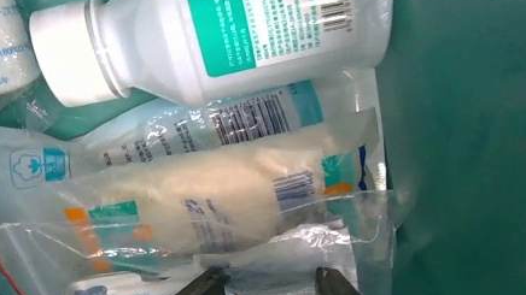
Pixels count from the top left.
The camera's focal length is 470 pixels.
the white bottle at <256, 13> left-right offset (millimetres; count right as positive): -2
